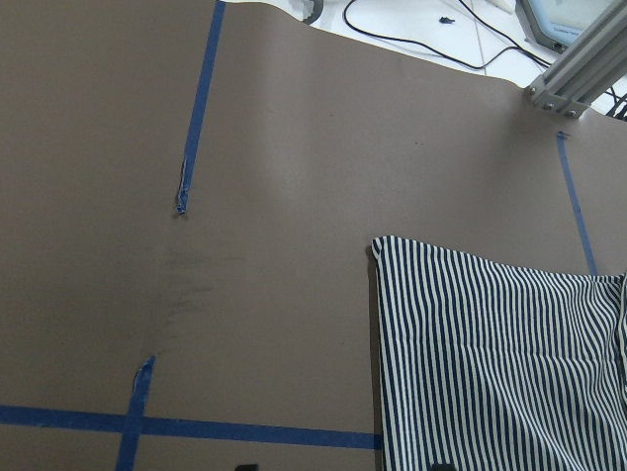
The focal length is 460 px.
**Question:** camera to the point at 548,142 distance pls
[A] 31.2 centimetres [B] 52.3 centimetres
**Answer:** B

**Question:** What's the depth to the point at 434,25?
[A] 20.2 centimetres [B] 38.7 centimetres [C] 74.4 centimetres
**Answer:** C

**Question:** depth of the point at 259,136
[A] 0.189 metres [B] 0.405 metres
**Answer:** B

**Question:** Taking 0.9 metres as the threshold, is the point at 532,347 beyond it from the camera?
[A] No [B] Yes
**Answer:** A

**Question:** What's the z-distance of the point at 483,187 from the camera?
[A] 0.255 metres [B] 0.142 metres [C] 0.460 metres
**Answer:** C

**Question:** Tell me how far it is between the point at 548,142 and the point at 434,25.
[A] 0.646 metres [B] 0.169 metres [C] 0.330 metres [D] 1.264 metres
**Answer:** C

